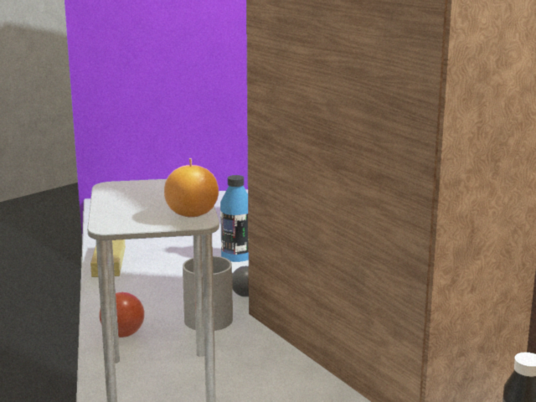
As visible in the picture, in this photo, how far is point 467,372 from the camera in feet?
3.47

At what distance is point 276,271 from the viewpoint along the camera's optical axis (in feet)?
4.14

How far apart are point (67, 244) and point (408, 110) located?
3262 mm

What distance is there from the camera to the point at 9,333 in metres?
3.17

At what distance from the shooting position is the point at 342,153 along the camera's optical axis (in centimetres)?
107.4

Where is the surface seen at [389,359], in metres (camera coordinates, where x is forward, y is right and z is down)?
(1.069, 0.150, 0.197)

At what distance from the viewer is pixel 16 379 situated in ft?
9.39

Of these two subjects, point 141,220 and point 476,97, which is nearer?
point 476,97

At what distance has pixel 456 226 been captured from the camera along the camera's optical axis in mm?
974

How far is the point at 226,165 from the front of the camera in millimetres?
1931

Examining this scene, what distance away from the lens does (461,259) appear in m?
0.99

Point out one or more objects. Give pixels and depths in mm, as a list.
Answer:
- bottle [234,220]: 1532 mm

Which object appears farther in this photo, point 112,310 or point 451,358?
point 112,310

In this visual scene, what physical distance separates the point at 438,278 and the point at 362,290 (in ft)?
0.44

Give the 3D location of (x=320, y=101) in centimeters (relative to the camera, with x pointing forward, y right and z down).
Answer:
(109.6, 6.7, -12.6)

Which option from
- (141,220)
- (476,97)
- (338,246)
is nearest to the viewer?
(476,97)

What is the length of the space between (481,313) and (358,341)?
16.5 centimetres

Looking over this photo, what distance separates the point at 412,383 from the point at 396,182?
246mm
